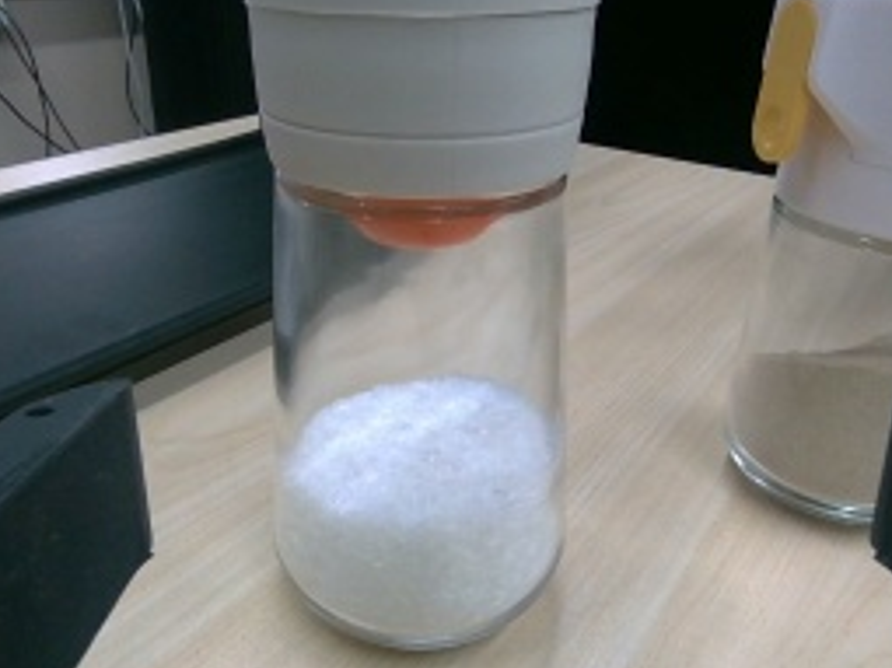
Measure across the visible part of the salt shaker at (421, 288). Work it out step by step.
Real span: about 4.9 cm
Edges: (274, 288), (561, 288)
Span in pixels = 561 - 274 = 287 px
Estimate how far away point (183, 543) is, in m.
0.183
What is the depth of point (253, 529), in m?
0.187
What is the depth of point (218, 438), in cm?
22.0
